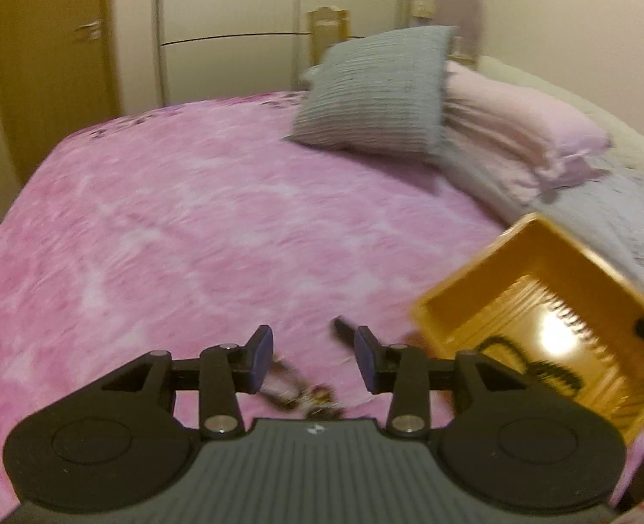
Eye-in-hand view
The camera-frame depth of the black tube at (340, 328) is 33.2 cm.
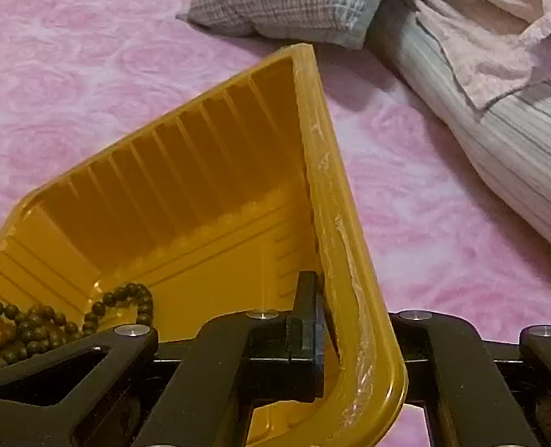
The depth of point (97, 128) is 54.7 cm.
